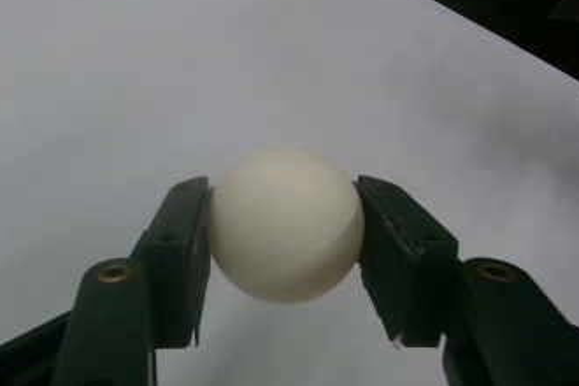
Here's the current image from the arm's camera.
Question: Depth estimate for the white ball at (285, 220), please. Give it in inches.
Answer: About 2.8 in.

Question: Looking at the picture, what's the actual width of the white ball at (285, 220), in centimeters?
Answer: About 3.5 cm.

